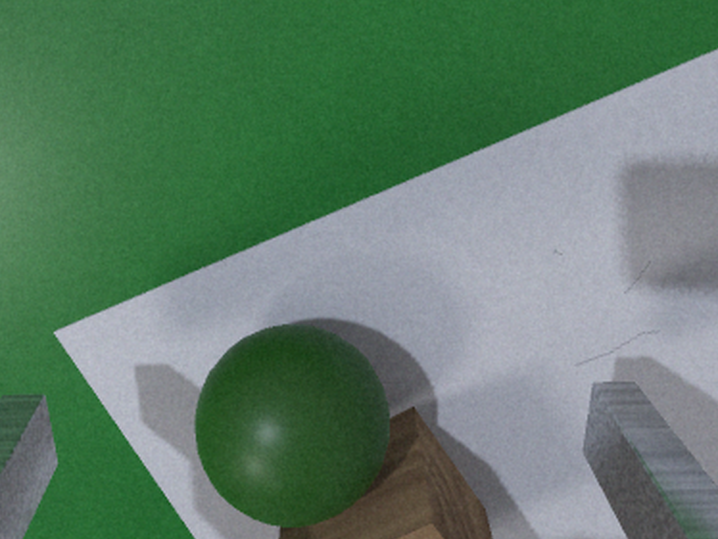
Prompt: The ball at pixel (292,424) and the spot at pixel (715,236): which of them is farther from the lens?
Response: The spot at pixel (715,236)

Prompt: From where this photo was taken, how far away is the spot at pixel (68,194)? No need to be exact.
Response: 16 cm

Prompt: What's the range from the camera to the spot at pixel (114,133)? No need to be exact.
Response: 16 cm

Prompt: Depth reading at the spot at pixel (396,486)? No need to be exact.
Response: 17 cm

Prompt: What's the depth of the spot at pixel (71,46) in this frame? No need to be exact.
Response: 15 cm

